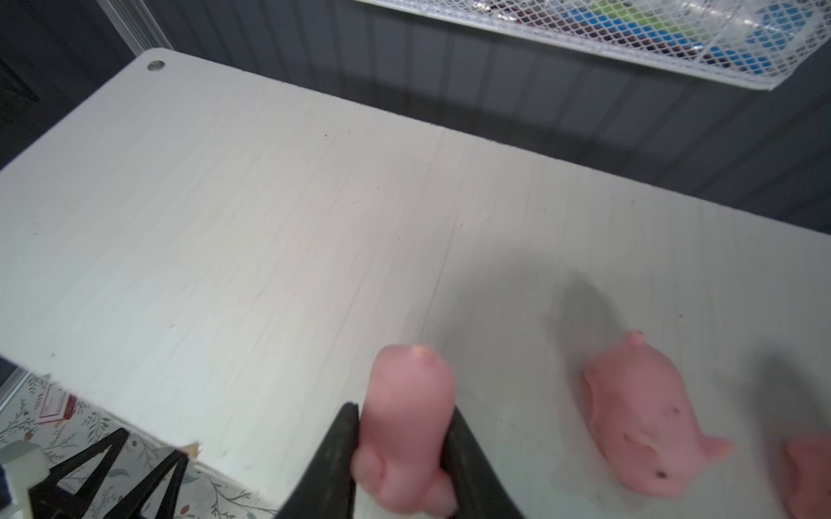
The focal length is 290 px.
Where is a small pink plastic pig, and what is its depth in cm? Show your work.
Location: (656, 447)
Opposite edges: (602, 453), (685, 390)
Size in pixels = sqrt((685 - 602)^2 + (453 - 390)^2) = 104 px
Physical size ≈ 3.5 cm
Depth = focal length * physical size / size in pixels = 290 * 3.5 / 104 = 9.8 cm
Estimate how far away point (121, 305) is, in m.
0.138
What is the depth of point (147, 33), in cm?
52.2
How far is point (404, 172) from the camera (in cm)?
17.4
